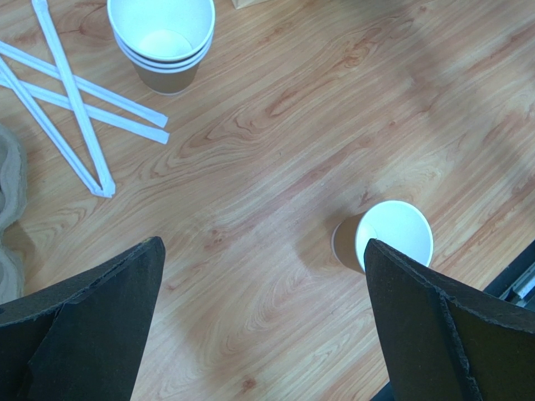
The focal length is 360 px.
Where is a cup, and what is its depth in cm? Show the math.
Pixel: (163, 28)
Edges: (113, 31), (212, 31)
Size in pixels = 212 − 113 = 99 px
Real size ≈ 8.1 cm
Depth = focal length × real size ÷ size in pixels = 360 × 8.1 ÷ 99 = 29.5 cm
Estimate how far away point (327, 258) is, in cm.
44.6
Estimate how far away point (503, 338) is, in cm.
6.3
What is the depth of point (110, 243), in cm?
38.8
